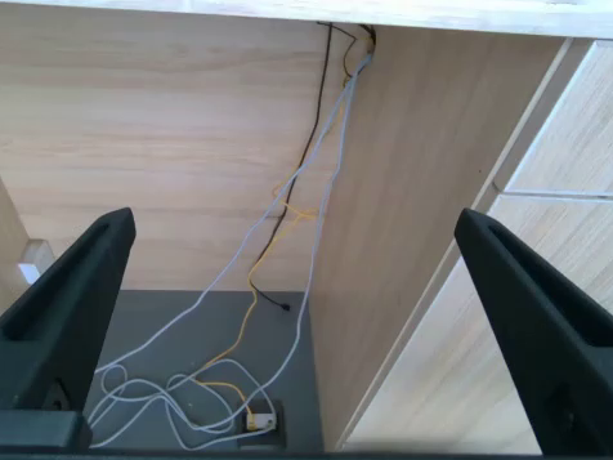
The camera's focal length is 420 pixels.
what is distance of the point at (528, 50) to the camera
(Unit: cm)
35.7 cm
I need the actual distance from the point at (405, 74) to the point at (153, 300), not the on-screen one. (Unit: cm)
86.9 cm
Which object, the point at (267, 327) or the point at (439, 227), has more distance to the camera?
The point at (267, 327)
